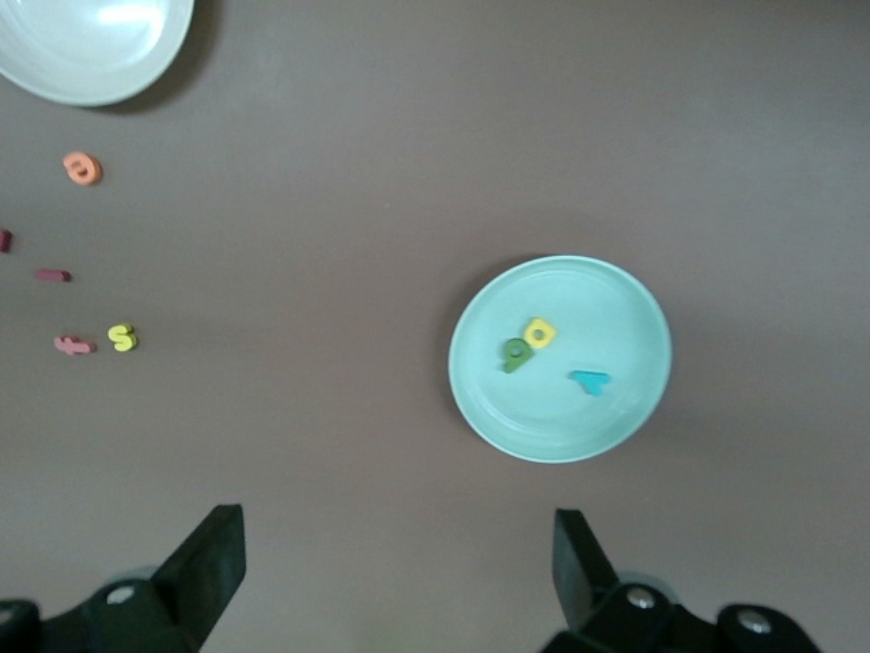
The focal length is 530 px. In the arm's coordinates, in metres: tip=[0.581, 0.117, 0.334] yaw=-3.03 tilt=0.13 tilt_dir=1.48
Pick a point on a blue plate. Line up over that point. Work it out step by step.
Blue plate: at (587, 388)
Going straight down, the gripper lands at: (432, 304)
Offset right in the picture ≈ 0.148 m
Offset up in the picture ≈ -0.081 m
Picture right, in the arm's axes = (cos(yaw), sin(yaw)) = (cos(-3.03), sin(-3.03)) = (-0.994, -0.111)
Picture up, in the arm's axes = (-sin(yaw), cos(yaw)) = (0.111, -0.994)
Move = offset right * picture right + offset up * picture up = 0.148 * (-0.994, -0.111) + (-0.081) * (0.111, -0.994) = (-0.156, 0.064) m
New position = tip + move = (0.581, 0.117) + (-0.156, 0.064) = (0.425, 0.181) m
Length of the move = sqrt((-0.156)^2 + 0.064^2) = 0.169 m
Lined up to begin with (within 0.02 m)? 0.169 >= 0.02, so no
